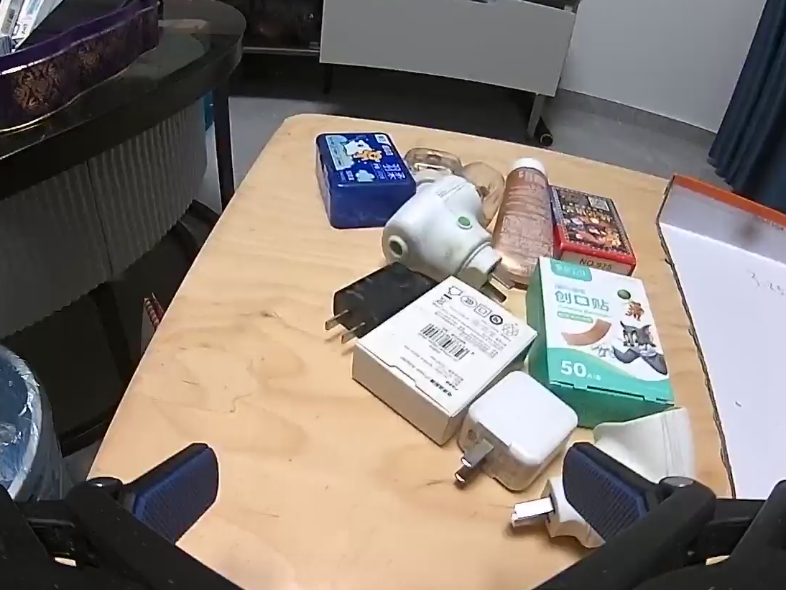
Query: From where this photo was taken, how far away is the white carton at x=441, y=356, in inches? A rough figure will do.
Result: 10 inches
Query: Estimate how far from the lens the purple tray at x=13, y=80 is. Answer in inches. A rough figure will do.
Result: 11 inches
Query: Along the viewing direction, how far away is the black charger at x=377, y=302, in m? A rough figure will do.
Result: 0.28 metres
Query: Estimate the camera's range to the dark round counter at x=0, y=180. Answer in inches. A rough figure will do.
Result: 11 inches
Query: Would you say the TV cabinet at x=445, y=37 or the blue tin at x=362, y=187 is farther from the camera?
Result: the TV cabinet
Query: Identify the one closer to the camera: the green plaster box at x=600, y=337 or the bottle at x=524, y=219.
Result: the green plaster box
